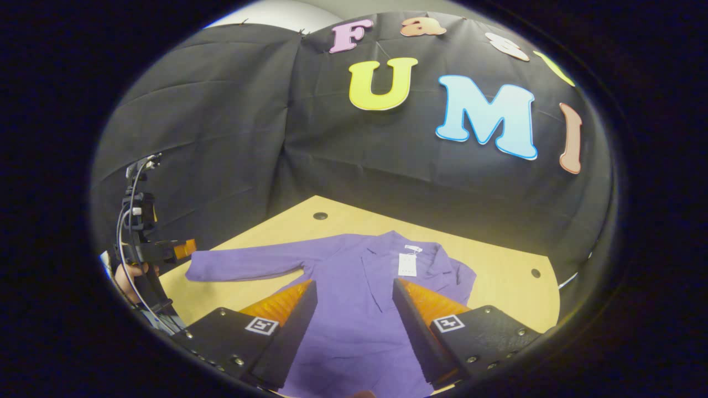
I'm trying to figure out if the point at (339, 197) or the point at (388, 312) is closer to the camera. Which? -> point at (388, 312)
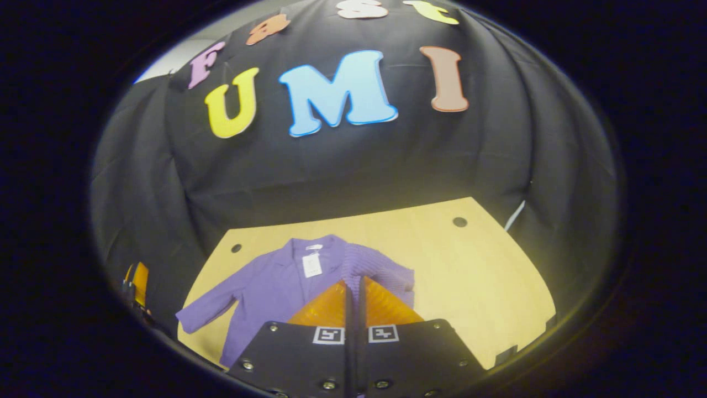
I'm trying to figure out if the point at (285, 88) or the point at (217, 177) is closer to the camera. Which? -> point at (285, 88)
